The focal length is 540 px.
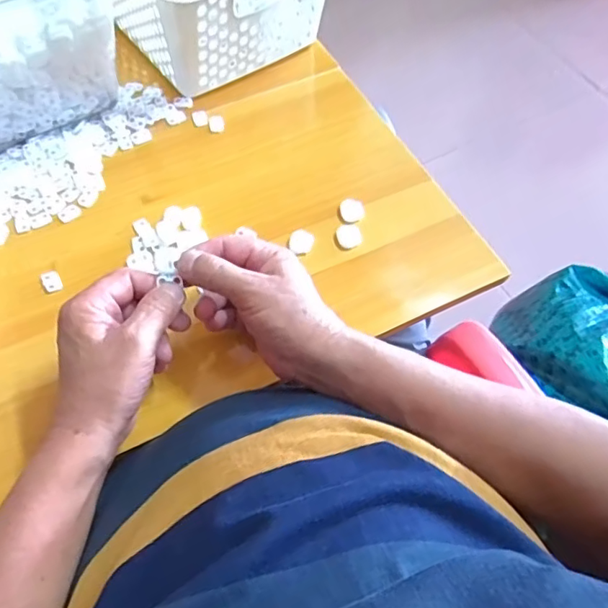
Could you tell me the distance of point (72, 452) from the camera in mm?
313

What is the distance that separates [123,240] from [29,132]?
0.15 meters

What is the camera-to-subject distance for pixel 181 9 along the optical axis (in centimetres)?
48.6

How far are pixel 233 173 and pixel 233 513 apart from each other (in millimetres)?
362

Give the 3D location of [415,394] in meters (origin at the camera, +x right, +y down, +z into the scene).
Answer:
(0.072, 0.060, 0.359)

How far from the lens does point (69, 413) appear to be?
31.9 cm

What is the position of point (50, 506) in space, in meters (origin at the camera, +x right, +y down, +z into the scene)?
(-0.149, 0.119, 0.301)

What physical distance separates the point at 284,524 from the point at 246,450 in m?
0.07

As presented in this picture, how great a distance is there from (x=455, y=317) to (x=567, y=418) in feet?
2.72

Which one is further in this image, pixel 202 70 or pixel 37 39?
pixel 202 70

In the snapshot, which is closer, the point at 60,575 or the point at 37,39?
the point at 60,575

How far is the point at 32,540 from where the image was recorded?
29.0cm

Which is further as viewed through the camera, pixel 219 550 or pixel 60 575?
pixel 60 575

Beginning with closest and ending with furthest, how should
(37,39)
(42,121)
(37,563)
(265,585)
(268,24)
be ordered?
(265,585) < (37,563) < (37,39) < (42,121) < (268,24)

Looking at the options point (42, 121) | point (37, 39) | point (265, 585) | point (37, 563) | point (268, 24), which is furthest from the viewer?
point (268, 24)

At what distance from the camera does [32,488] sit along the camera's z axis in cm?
30.5

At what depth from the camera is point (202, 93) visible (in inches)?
22.41

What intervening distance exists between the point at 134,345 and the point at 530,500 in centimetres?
27.1

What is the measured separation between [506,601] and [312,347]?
0.19 metres

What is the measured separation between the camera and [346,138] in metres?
0.55

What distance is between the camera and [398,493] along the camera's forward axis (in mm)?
273

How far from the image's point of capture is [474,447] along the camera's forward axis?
0.36 m

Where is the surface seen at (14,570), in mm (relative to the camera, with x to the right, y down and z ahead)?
(-161, 148, 280)
